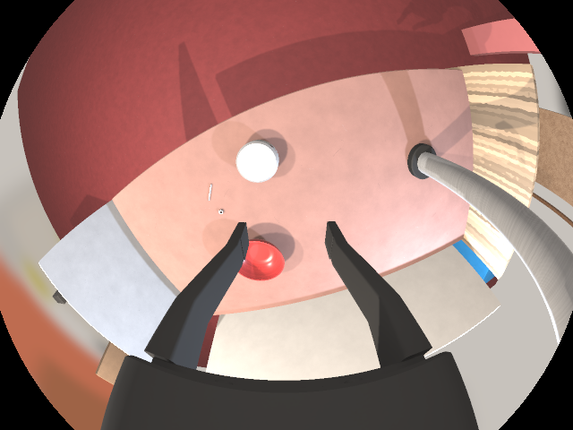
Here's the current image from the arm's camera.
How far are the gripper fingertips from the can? 25.2 centimetres
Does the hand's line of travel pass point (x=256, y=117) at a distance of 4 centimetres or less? no
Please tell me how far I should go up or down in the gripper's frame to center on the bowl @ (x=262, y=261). 27.9 centimetres down
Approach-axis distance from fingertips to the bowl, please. 27.9 centimetres
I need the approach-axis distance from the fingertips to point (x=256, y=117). 28.0 centimetres
